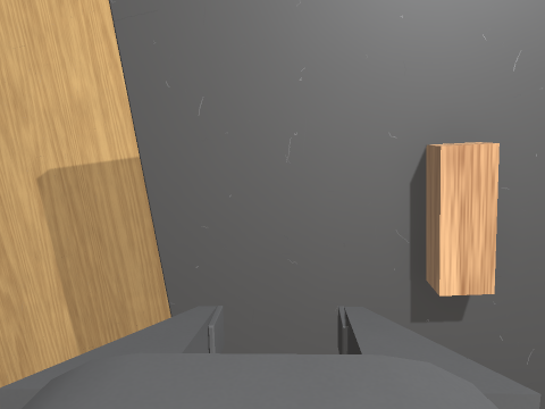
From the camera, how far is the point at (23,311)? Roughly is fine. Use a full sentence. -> The camera is separated from the point at (23,311) by 1.17 m.
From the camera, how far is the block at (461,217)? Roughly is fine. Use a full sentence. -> The camera is separated from the block at (461,217) by 0.36 m.
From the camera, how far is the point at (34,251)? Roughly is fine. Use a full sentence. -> The camera is separated from the point at (34,251) by 1.14 m.
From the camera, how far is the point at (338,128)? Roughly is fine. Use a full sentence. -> The camera is separated from the point at (338,128) by 0.40 m.
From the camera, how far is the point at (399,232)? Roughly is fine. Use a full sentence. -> The camera is separated from the point at (399,232) by 0.41 m.
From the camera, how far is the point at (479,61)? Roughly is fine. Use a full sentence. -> The camera is separated from the point at (479,61) by 0.38 m.
